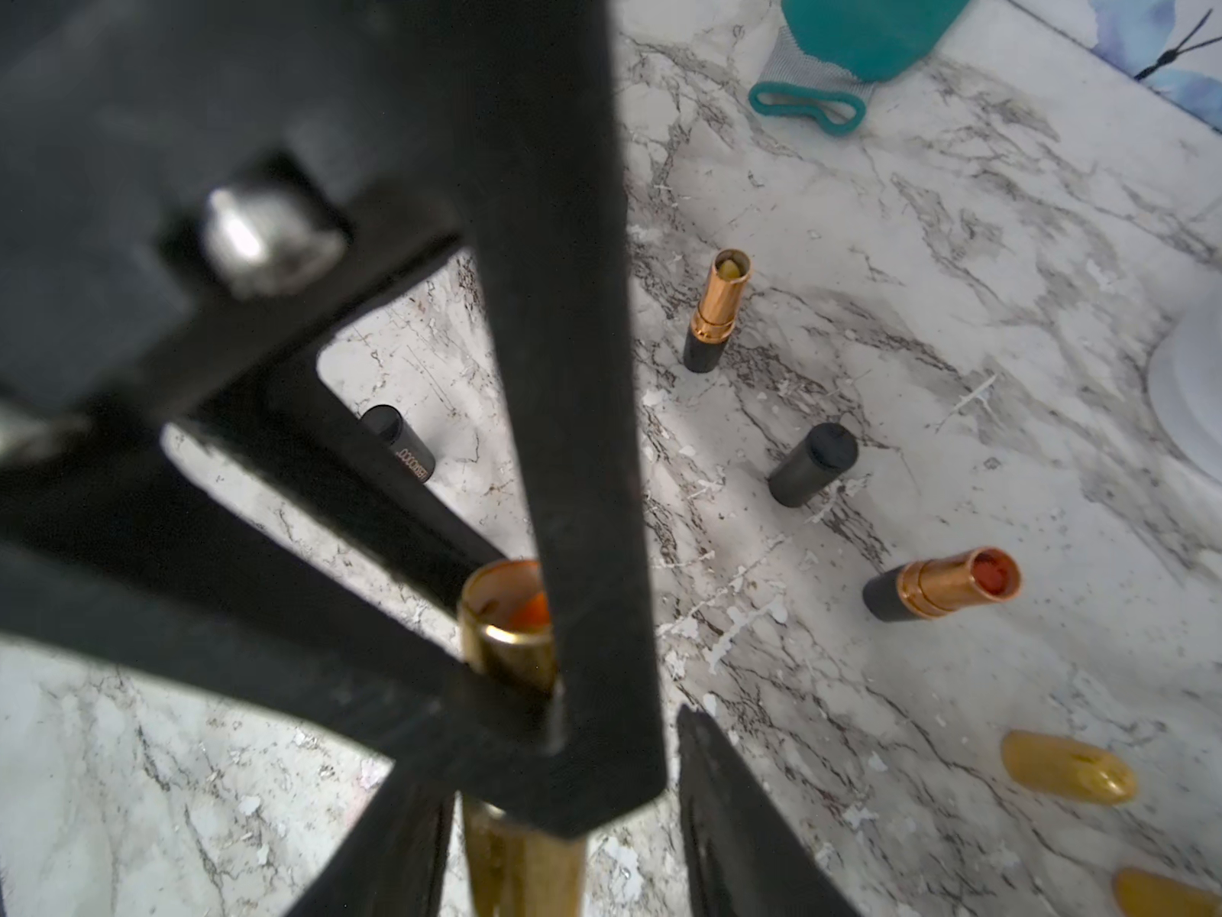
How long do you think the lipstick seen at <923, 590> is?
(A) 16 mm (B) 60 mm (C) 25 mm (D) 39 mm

B

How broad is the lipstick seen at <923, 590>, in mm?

19 mm

